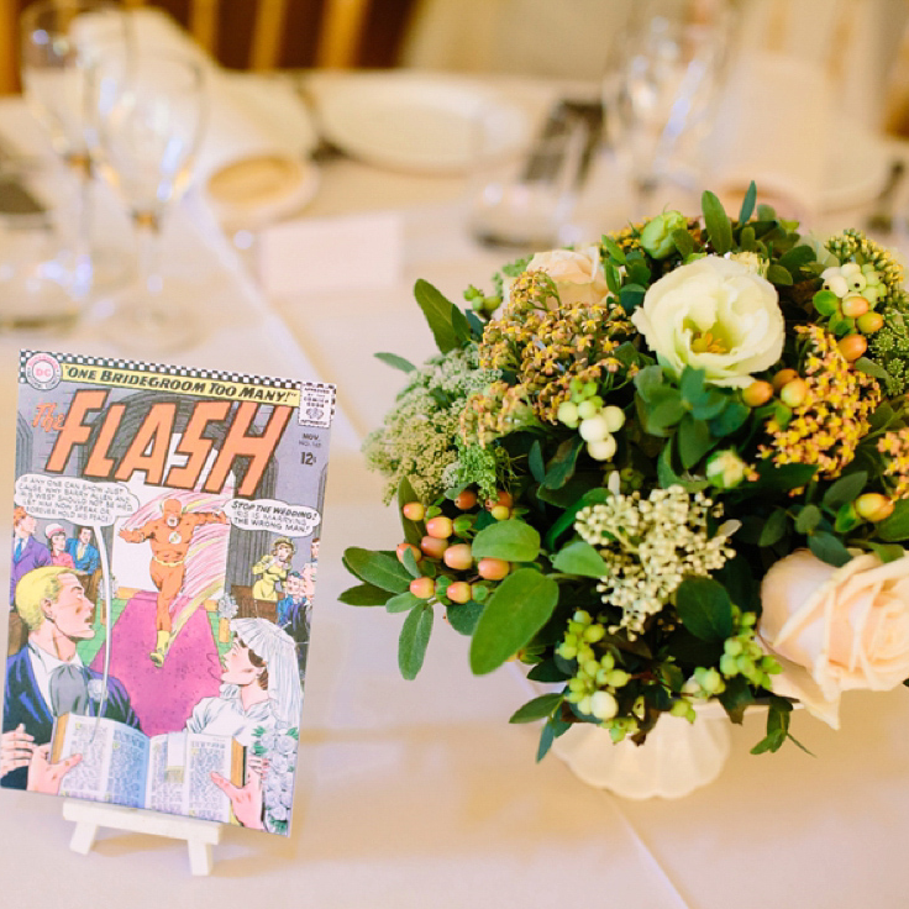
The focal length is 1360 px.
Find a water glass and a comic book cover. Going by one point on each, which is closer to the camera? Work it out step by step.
Water glass: pixel (26, 246), depth ≈ 81.1 cm
Comic book cover: pixel (161, 587), depth ≈ 52.1 cm
Compare the depths: 52.1 < 81.1
Closer to the camera: comic book cover
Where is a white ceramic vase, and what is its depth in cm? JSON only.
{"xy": [652, 758], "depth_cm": 57.2}
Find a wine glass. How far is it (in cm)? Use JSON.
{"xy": [148, 164], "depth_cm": 74.7}
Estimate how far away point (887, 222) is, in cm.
89.8
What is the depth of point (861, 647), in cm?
46.0
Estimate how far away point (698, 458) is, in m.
0.469
